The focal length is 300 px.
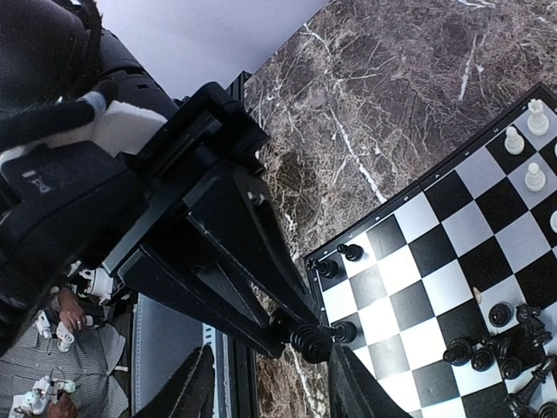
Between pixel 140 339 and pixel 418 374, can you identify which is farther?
pixel 140 339

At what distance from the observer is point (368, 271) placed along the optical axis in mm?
243

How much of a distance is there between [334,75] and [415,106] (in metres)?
0.155

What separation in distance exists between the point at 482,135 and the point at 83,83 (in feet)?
0.891

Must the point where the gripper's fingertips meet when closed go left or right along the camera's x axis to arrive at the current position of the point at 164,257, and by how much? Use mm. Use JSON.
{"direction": "left", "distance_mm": 42}

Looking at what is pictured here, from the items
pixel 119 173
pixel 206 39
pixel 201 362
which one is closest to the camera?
pixel 119 173

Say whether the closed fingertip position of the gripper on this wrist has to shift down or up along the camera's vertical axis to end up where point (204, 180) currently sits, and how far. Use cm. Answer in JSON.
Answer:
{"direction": "up", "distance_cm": 6.2}

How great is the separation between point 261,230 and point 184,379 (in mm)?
59

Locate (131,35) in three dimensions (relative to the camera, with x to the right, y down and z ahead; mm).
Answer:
(-304, -382, 529)

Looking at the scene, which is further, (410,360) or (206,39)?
(206,39)

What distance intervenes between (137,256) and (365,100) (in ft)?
1.021

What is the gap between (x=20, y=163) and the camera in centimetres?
3.9

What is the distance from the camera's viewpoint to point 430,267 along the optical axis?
20.0cm

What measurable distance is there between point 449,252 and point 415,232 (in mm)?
34

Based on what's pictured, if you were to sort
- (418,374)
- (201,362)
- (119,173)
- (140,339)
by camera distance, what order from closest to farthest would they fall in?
(119,173)
(201,362)
(418,374)
(140,339)

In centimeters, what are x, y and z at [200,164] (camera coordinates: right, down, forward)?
(-2.5, -1.6, 10.4)

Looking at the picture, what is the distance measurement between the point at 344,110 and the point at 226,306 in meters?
0.302

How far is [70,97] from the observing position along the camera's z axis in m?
0.115

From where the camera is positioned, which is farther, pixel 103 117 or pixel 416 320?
pixel 416 320

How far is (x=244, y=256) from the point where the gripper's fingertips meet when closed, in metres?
0.039

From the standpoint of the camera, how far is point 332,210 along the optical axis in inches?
12.56

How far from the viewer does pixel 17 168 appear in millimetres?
38

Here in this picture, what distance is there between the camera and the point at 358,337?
22.9 cm

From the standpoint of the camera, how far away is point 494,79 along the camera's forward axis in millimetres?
202

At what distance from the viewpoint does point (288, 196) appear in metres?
0.384

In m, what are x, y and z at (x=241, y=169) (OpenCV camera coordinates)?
(-0.011, -0.016, 0.114)

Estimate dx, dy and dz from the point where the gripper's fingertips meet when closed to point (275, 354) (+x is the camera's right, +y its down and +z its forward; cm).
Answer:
(0.2, 1.4, 3.1)
